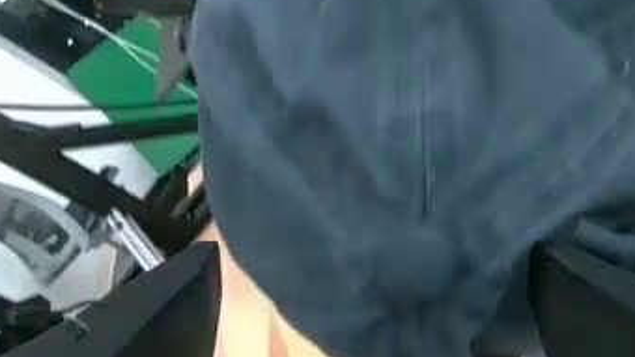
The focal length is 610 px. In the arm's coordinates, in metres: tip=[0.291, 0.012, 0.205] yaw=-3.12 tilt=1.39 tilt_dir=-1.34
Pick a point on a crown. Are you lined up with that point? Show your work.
Crown: at (430, 142)
Spot straight below the gripper: (421, 285)
Error right in the image ≈ 0.017 m
Error up in the image ≈ 0.016 m
Image right, in the arm's axes = (cos(yaw), sin(yaw)) = (cos(-3.12), sin(-3.12)) = (-1.000, -0.022)
Image up, in the arm's axes = (-sin(yaw), cos(yaw)) = (0.022, -1.000)
Move = error right × image right + error up × image up = 0.017 × (-1.000, -0.022) + 0.016 × (0.022, -1.000) = (-0.017, -0.016) m
Target = tip + move = (0.291, 0.012) + (-0.017, -0.016) = (0.274, -0.004) m
Distance to move = √((-0.017)² + (-0.016)²) = 0.023 m
Lined up (within 0.02 m)? 0.023 ≥ 0.02, so no
